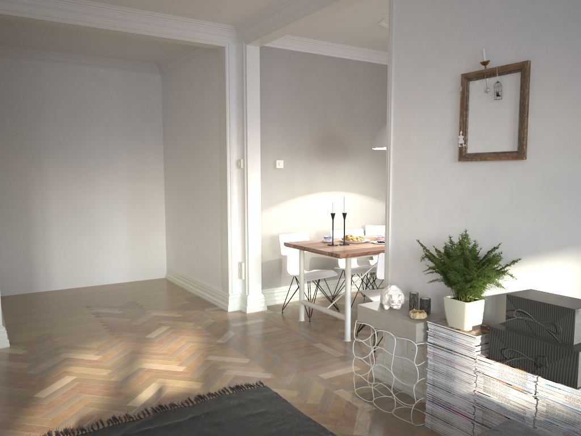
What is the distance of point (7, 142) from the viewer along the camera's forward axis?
567cm

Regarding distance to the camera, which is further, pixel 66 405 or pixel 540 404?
pixel 66 405

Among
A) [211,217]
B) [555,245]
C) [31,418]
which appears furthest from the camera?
[211,217]

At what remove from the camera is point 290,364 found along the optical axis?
366 centimetres

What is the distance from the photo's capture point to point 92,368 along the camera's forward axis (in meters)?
3.59

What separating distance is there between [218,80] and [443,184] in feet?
9.79

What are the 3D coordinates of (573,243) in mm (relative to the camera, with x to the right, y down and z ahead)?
(1282, 81, 2276)

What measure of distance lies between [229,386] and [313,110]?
325 cm

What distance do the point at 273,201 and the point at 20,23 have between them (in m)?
2.92

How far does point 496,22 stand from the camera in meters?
2.54

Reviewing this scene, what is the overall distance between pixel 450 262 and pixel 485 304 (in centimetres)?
29

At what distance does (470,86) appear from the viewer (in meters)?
2.70

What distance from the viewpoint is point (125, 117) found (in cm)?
633

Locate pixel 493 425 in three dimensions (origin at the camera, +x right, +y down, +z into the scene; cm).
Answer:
(97, 95, 239)

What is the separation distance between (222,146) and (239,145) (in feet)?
0.59

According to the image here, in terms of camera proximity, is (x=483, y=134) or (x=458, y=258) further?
(x=483, y=134)

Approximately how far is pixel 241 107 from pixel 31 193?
2802mm

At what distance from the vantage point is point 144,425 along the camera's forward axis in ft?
9.06

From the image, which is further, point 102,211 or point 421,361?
point 102,211

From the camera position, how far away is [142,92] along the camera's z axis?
6.42 metres

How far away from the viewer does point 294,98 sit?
5328 millimetres

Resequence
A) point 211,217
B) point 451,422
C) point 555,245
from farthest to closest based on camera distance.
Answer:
point 211,217, point 451,422, point 555,245

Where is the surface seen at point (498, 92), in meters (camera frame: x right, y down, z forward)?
(1.05, -0.67, 2.54)
